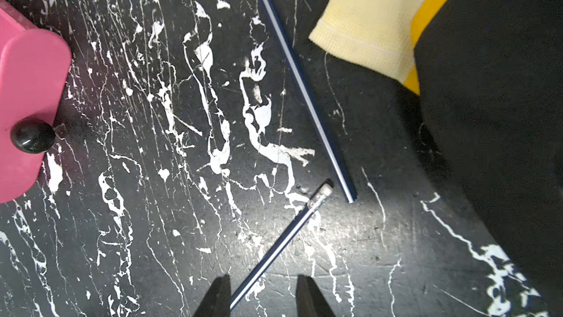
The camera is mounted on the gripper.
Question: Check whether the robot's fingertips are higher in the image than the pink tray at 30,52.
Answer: No.

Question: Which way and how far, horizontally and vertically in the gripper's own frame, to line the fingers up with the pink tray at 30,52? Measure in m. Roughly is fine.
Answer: Left by 0.19 m, up by 0.07 m.

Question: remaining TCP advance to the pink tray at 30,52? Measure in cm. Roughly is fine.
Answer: About 15 cm.

